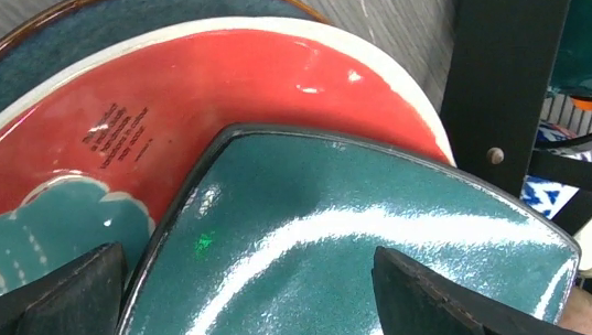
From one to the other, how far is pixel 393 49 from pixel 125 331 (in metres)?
0.195

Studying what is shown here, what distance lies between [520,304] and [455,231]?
0.163 feet

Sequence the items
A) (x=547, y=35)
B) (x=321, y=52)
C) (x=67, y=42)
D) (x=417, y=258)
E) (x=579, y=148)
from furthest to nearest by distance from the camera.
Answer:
(x=579, y=148)
(x=547, y=35)
(x=417, y=258)
(x=321, y=52)
(x=67, y=42)

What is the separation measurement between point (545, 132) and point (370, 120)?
0.168 meters

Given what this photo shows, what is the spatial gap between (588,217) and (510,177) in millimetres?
34

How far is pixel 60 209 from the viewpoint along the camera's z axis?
0.411 ft

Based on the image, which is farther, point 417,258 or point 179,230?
point 417,258

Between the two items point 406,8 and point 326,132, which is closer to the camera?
point 326,132

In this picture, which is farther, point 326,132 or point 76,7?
point 326,132

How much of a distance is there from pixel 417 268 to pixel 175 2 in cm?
10.5

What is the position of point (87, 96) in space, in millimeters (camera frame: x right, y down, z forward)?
(-54, -18, 119)

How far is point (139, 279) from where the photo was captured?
0.431ft

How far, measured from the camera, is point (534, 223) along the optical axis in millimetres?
196

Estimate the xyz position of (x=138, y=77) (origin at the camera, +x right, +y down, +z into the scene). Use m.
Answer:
(-0.042, -0.024, 0.125)

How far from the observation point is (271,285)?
0.153 metres

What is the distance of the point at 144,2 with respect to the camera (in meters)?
0.141

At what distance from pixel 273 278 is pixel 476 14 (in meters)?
0.172

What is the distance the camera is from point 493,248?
0.625 ft

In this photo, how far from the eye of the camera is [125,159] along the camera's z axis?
0.429ft

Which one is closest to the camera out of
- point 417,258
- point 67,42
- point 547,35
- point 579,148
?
point 67,42

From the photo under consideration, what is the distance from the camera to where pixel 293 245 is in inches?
6.05

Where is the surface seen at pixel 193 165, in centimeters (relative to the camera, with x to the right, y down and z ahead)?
(-3.1, 0.0, 14.1)

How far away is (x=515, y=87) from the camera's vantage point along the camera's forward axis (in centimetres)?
22.8
